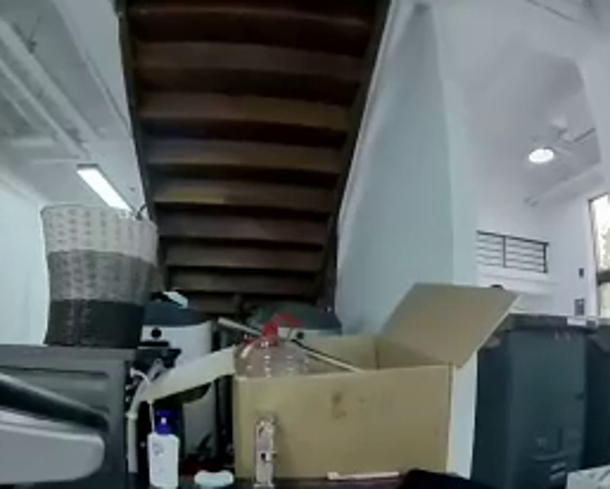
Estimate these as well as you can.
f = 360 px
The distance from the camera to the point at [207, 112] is 1.9 m.
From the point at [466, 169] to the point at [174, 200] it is 1.7 m.
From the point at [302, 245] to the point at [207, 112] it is 1.1 m.
